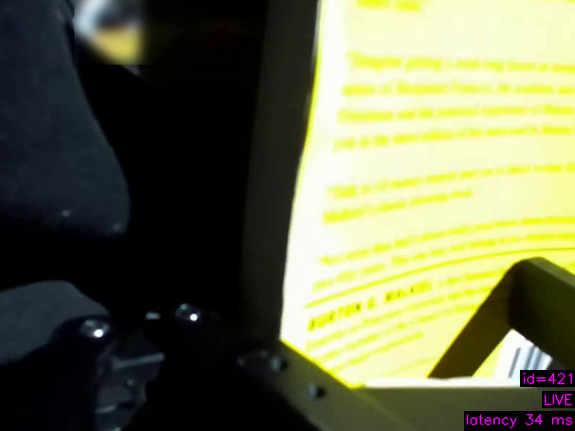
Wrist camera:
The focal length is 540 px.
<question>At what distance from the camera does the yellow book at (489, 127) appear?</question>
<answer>0.130 m</answer>
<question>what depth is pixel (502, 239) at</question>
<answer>0.147 m</answer>
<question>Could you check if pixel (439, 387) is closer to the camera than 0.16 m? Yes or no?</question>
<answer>yes</answer>
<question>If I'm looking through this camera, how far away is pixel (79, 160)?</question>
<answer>0.120 m</answer>
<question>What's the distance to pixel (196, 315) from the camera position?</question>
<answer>0.115 m</answer>
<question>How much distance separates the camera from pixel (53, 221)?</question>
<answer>0.122 m</answer>
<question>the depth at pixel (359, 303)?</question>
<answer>0.132 m</answer>
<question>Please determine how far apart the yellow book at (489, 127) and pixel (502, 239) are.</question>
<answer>0.034 m</answer>
